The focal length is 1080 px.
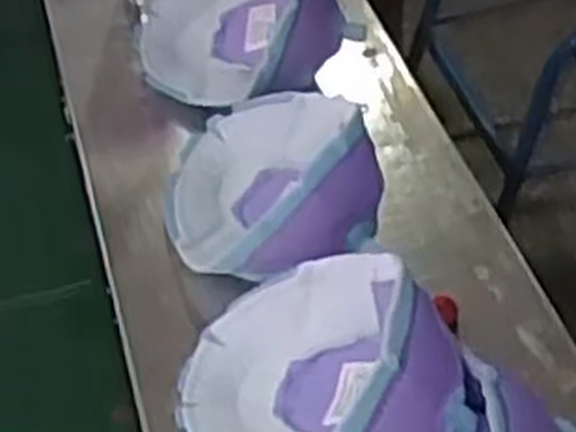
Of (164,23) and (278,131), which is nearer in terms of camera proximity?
(278,131)

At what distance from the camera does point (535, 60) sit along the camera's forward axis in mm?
1737

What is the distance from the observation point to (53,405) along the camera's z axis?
0.628 metres

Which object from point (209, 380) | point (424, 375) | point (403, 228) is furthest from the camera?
point (403, 228)

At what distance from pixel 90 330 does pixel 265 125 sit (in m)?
0.167

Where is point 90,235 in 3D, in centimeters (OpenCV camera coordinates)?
(-12.6, 1.2, 68.3)

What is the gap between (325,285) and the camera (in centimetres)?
57.3

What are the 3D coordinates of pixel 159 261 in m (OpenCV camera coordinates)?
(-0.078, 0.028, 0.656)

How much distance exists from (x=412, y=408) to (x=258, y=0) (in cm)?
36.7

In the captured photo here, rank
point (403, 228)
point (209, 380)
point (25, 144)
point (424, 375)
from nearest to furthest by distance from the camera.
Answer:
point (424, 375) < point (209, 380) < point (403, 228) < point (25, 144)

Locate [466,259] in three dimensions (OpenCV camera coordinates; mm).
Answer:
(106, 26, 651)

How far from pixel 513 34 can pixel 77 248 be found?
1180 mm

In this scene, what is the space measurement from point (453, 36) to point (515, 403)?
1.235 meters

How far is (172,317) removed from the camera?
25.12 inches

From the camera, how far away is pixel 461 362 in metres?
0.534

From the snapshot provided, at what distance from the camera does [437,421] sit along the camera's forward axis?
512 millimetres

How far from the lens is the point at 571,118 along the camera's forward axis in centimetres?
176.7

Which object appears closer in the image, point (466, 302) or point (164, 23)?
point (466, 302)

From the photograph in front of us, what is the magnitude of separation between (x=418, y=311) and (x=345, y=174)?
118 mm

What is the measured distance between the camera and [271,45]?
71.4cm

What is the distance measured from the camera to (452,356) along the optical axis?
1.745 feet

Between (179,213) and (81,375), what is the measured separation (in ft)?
0.409
